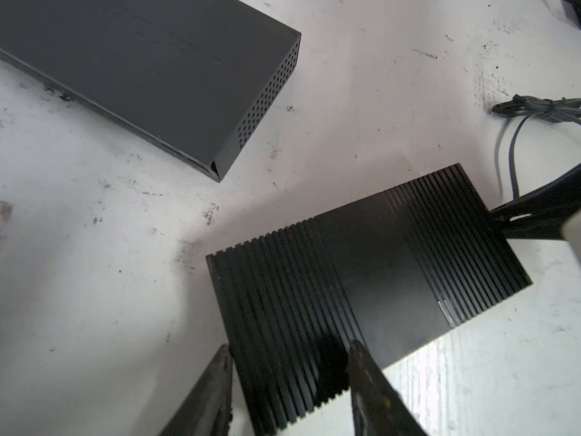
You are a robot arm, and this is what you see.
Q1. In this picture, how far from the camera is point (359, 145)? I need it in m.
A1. About 0.162 meters.

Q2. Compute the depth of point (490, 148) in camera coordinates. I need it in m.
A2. Depth: 0.177 meters.

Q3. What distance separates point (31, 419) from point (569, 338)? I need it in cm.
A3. Looks like 26.8 centimeters.

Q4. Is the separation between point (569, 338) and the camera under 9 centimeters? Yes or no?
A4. no

